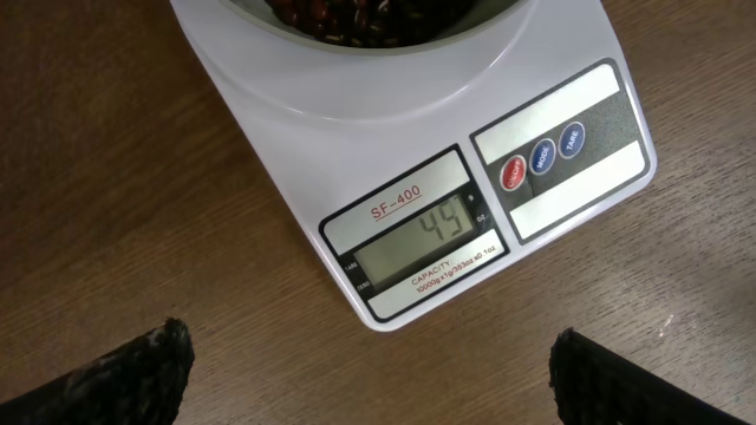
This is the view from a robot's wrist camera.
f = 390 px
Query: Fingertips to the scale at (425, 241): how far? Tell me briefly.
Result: Estimated at 7.9 cm.
